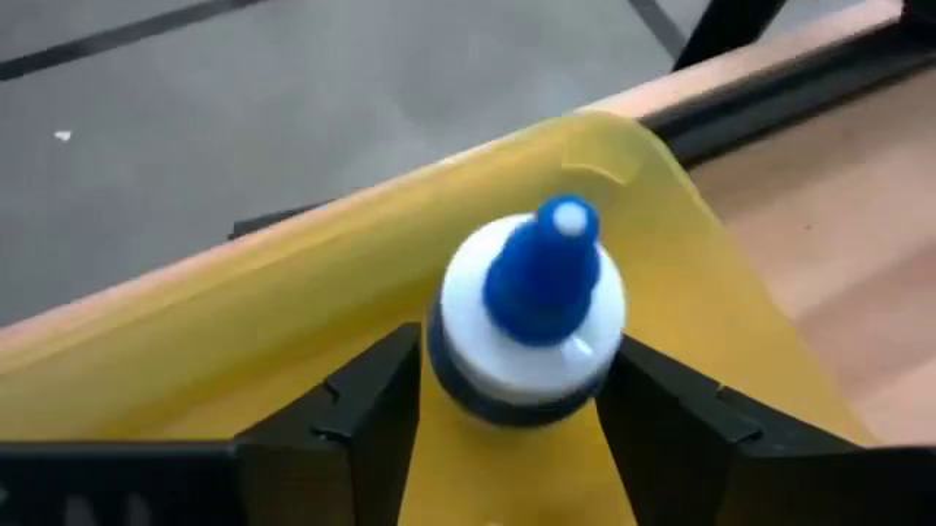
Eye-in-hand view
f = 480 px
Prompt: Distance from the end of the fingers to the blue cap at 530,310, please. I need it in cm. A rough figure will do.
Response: 4 centimeters

